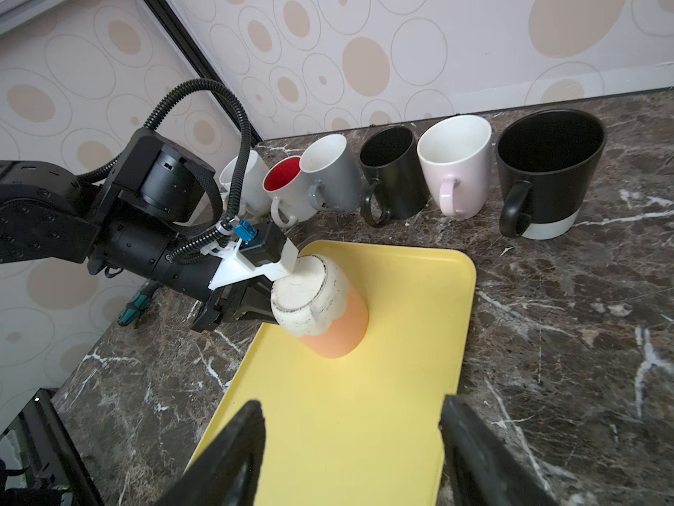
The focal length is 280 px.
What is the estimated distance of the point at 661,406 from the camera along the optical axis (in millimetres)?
198

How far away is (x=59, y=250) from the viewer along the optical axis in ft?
0.772

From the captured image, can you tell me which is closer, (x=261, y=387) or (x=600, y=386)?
(x=600, y=386)

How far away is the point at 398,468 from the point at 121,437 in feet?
1.363

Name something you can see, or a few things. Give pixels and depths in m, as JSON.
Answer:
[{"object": "green-handled screwdriver", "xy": [137, 307], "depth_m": 0.584}]

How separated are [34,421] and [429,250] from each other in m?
0.749

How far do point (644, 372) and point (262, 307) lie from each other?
351 mm

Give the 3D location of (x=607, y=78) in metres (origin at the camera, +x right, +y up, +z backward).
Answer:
(0.400, 0.242, -0.391)

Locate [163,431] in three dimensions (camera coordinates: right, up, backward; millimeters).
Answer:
(-235, -227, -403)

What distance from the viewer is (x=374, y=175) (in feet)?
1.226

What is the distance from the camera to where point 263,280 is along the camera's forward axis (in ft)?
1.099

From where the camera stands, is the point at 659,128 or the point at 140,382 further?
the point at 140,382

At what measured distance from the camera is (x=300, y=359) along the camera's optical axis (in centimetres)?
36.3

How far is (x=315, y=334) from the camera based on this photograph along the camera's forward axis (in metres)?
0.299

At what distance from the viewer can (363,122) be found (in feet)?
2.176

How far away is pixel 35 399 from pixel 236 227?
0.661 metres

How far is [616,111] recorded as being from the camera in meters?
0.356

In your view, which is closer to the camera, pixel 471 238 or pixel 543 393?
pixel 543 393
